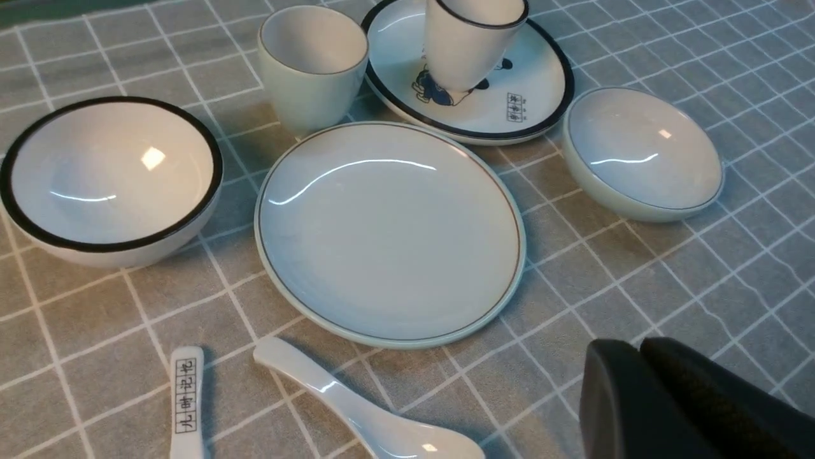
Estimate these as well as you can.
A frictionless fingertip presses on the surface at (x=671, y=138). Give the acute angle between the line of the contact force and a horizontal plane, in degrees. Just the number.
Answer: 32
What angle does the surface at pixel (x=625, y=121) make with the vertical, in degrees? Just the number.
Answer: 31
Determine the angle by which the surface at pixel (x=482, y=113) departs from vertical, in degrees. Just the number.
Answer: 88
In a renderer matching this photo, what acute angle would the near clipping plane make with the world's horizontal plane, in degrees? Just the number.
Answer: 36
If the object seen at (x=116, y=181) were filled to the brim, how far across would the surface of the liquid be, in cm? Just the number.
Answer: 10
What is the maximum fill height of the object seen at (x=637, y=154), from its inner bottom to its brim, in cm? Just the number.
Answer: 4
